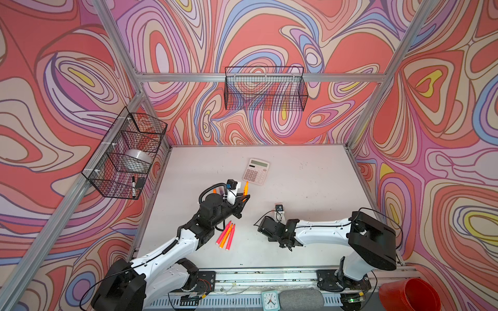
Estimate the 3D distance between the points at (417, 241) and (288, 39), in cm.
100.7
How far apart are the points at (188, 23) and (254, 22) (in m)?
0.270
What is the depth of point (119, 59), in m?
0.825
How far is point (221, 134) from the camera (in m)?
1.212
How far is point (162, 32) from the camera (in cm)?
79.8
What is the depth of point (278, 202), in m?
0.972
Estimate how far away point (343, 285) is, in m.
0.666
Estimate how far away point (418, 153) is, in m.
0.764
